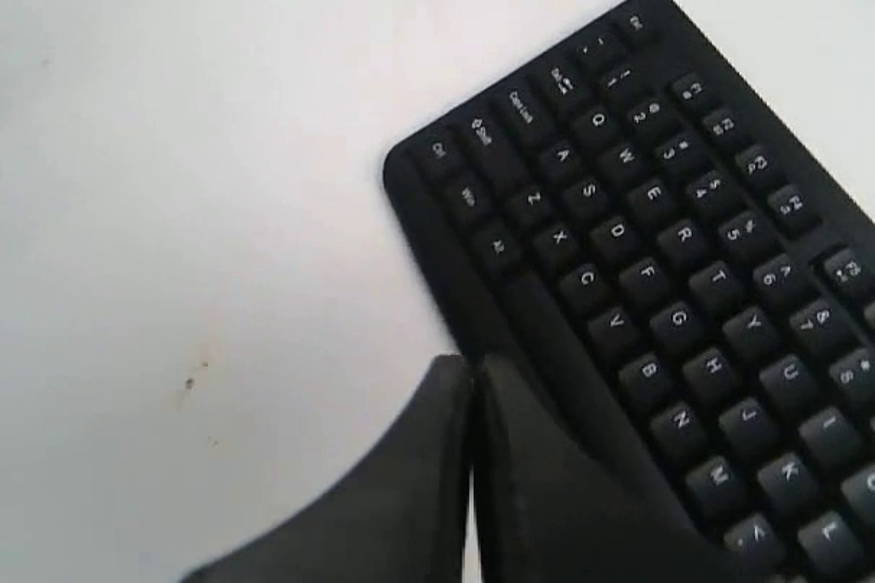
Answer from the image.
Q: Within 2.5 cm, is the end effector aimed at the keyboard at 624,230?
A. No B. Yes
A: A
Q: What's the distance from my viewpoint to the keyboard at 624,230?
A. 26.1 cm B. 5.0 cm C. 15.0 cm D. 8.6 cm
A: A
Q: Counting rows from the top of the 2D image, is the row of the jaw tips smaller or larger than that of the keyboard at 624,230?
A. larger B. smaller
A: A
